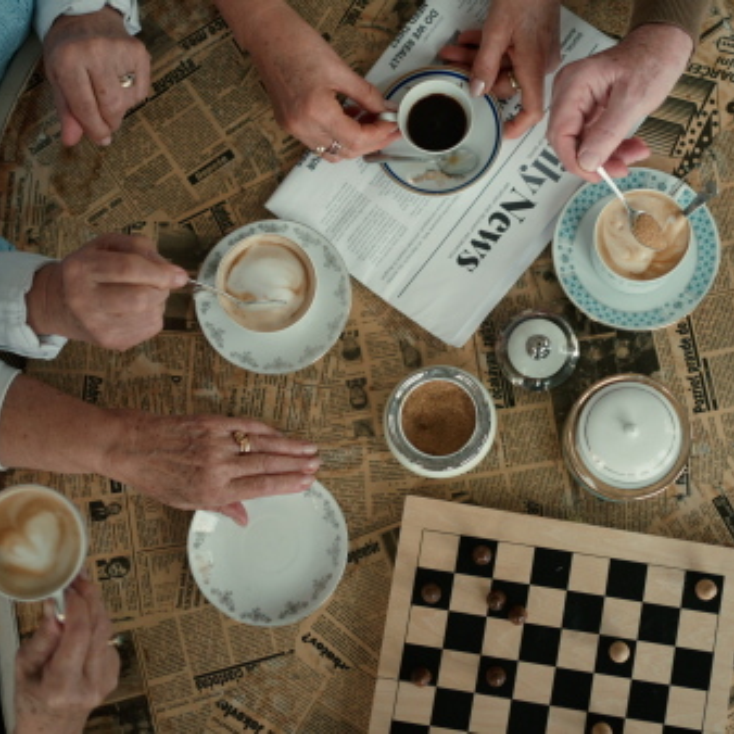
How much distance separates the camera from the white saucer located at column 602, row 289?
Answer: I'd estimate 111.9 cm.
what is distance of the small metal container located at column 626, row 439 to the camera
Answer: The camera is 107.9 cm from the small metal container located at column 626, row 439.
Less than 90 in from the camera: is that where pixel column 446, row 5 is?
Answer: yep
